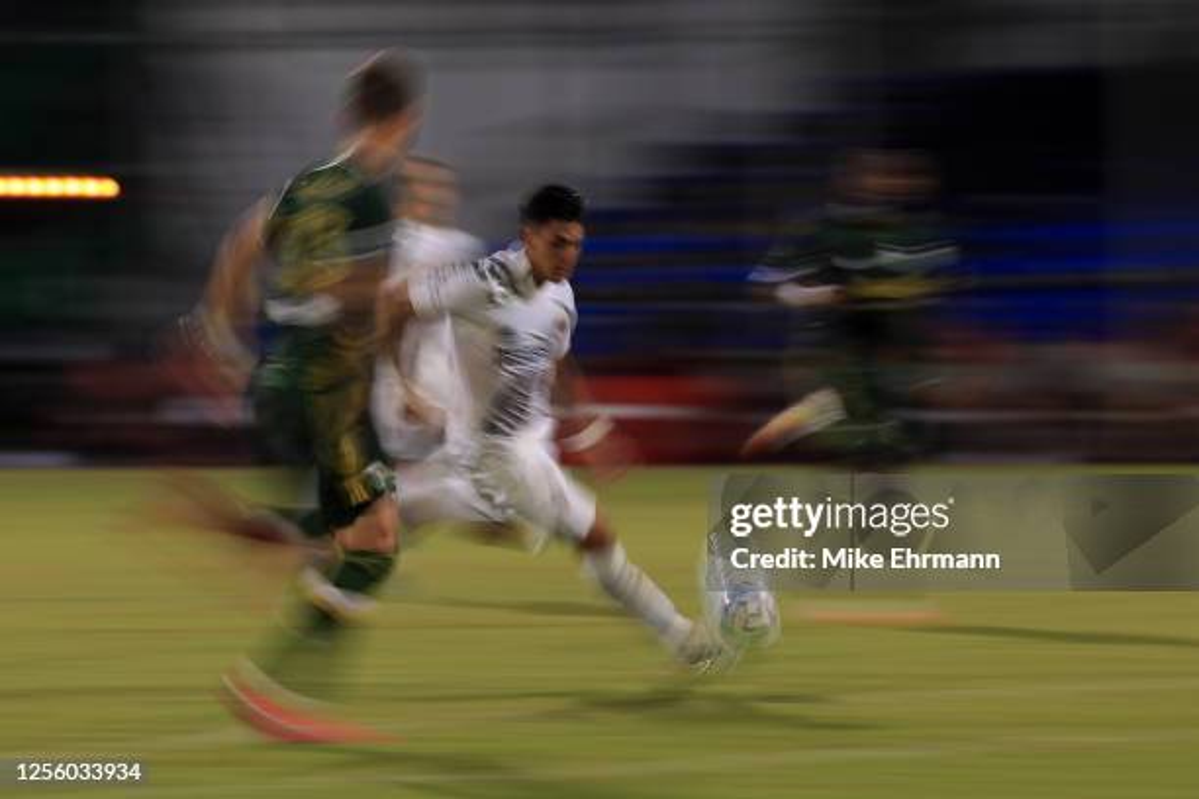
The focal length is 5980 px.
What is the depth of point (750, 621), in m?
19.516
